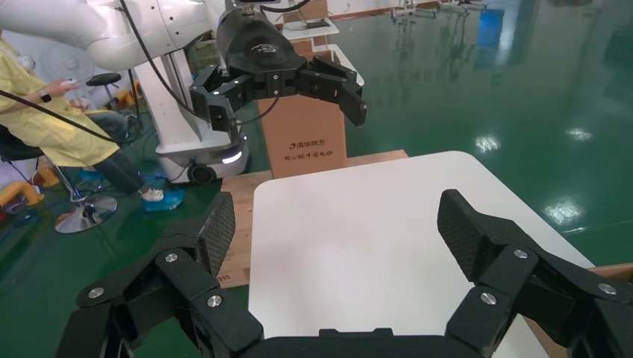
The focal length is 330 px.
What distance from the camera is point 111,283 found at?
0.09 meters

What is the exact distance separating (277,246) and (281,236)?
2.7cm

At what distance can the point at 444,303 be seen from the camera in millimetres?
497

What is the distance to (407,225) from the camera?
0.63 m

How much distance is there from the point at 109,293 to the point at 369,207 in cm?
61.1

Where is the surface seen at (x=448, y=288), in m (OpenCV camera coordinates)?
(0.206, 0.168, 0.515)

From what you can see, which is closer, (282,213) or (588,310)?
(588,310)

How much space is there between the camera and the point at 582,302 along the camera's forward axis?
88 millimetres

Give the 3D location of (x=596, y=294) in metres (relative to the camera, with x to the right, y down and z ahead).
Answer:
(0.073, 0.030, 0.085)

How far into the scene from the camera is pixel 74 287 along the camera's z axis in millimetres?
1461

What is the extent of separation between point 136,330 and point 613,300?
13.0 cm

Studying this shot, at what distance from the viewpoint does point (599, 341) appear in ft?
0.26

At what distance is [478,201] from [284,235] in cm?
40.0

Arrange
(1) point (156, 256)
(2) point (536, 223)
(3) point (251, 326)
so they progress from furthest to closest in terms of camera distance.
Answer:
(2) point (536, 223) → (1) point (156, 256) → (3) point (251, 326)

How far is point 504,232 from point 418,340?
0.211 ft

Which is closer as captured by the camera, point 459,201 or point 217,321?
point 217,321

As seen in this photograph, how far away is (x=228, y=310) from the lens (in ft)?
0.26

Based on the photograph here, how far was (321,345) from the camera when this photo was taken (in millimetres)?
67

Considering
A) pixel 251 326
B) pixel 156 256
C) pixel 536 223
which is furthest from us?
pixel 536 223

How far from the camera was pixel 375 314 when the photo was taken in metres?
0.49

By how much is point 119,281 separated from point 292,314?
0.44 metres

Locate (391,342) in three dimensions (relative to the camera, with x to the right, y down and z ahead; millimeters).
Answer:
(15, 33, 68)

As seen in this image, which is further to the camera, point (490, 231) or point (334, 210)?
point (334, 210)
